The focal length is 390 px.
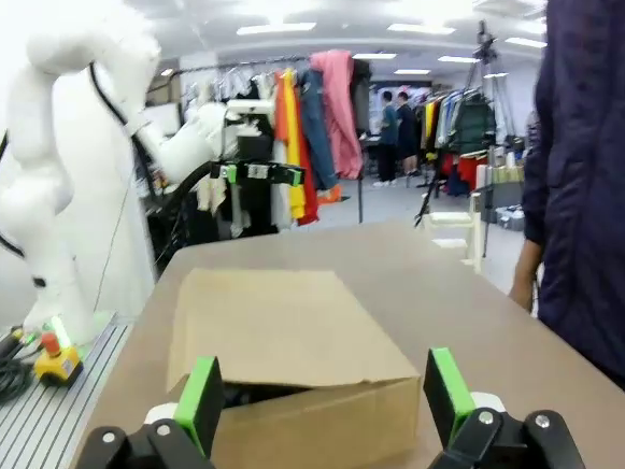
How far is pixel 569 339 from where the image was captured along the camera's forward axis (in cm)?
47.6

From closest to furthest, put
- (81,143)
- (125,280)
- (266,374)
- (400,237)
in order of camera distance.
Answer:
(266,374)
(400,237)
(81,143)
(125,280)

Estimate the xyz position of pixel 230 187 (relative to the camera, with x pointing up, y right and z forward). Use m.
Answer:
(0.244, -0.424, 1.983)

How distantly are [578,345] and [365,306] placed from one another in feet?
1.10

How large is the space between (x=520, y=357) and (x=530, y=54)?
626.4 centimetres

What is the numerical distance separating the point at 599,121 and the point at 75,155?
1.82 m

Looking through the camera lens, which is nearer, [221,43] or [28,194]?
[28,194]

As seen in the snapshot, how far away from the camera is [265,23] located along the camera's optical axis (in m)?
4.62

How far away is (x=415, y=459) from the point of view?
294 mm

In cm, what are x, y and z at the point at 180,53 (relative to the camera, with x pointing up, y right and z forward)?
(282.4, -205.6, 538.1)

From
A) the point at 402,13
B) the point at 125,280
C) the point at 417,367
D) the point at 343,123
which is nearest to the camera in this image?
the point at 417,367

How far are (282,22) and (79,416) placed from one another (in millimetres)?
5102

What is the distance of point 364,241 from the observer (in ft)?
2.88

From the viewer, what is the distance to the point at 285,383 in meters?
0.27

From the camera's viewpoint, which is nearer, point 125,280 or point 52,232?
point 52,232

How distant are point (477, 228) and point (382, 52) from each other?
4311mm

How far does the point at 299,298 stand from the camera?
42.2 centimetres

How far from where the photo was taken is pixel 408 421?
0.30 metres

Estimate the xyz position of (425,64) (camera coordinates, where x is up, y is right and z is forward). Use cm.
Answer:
(276.1, 180.7, 570.5)

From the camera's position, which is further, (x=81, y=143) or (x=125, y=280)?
(x=125, y=280)

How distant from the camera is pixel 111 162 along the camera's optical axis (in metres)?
1.63

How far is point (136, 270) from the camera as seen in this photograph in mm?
1922

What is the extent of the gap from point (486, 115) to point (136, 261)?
3.50 meters
